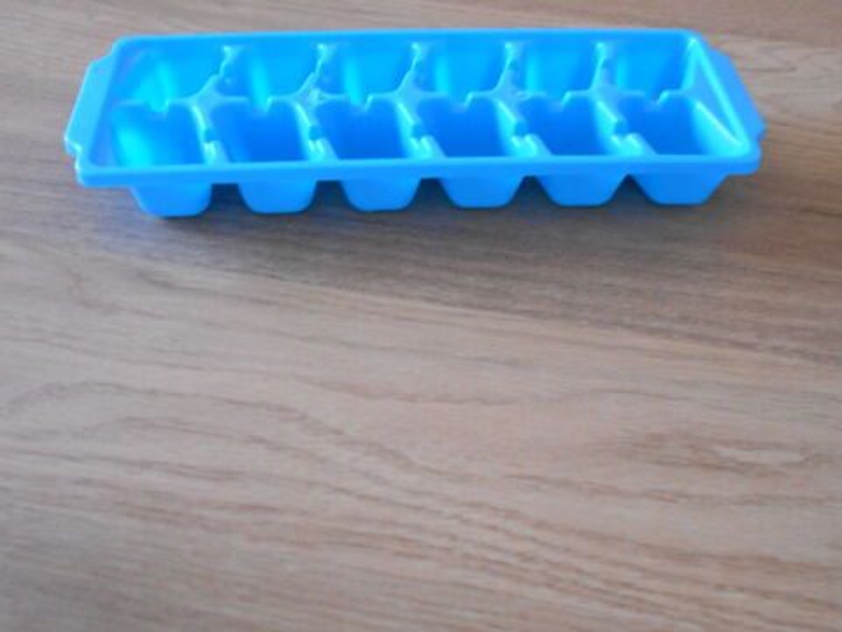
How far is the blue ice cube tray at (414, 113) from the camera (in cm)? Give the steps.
Edges: (66, 130), (761, 117)
True size ≈ 28.1 cm
Size in pixels = √((761 - 66)² + (130 - 117)²) = 695 px
Focal length ≈ 950 px
Depth = focal length × true size / size in pixels = 950 × 28.1 / 695 = 38.4 cm
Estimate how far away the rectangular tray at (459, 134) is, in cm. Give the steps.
Edges: (65, 129), (760, 116)
True size ≈ 28.1 cm
Size in pixels = √((760 - 65)² + (129 - 116)²) = 695 px
Depth = focal length × true size / size in pixels = 950 × 28.1 / 695 = 38.4 cm
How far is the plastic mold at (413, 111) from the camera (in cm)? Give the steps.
Edges: (65, 133), (761, 116)
True size ≈ 28.1 cm
Size in pixels = √((761 - 65)² + (133 - 116)²) = 696 px
Depth = focal length × true size / size in pixels = 950 × 28.1 / 696 = 38.4 cm
